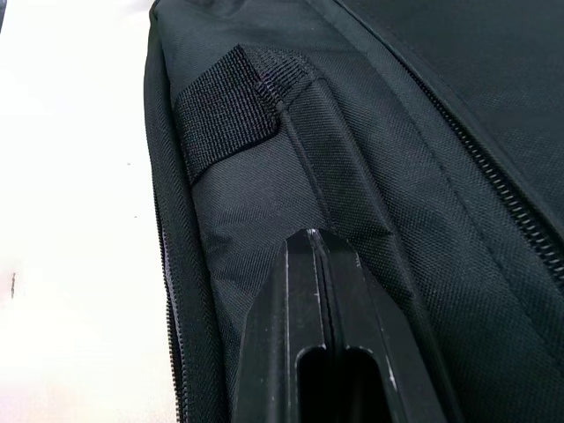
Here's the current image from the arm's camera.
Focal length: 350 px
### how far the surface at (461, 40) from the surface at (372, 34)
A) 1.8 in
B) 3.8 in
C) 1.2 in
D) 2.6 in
C

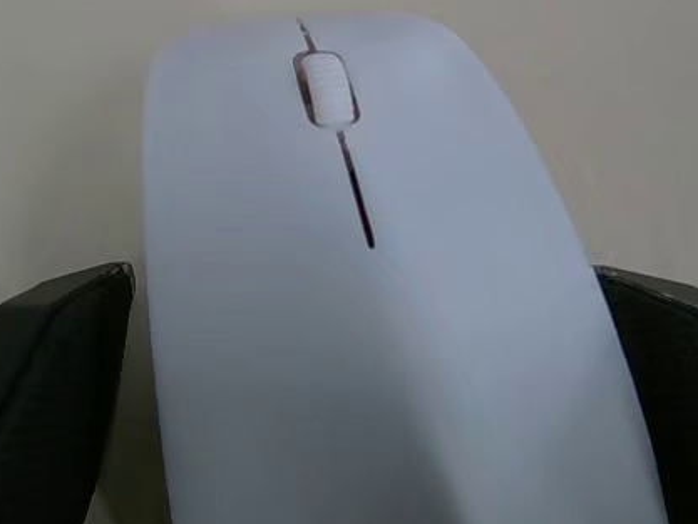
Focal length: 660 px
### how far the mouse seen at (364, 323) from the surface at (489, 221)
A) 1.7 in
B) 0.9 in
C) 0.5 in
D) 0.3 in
B

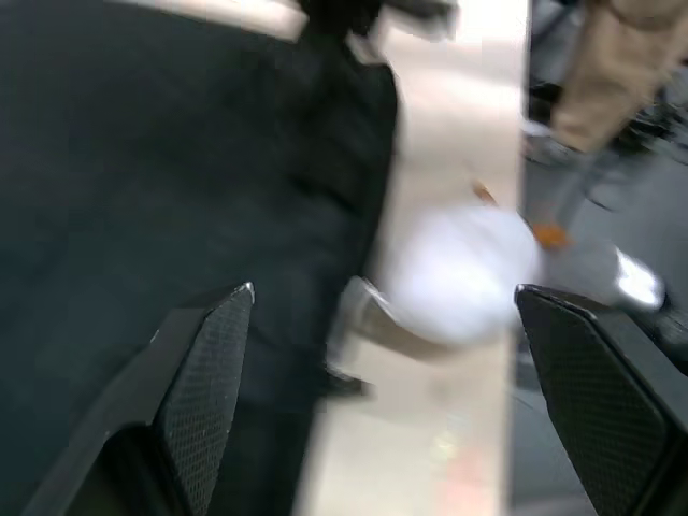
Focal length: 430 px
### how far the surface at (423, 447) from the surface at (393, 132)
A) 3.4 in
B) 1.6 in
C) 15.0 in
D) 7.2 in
D

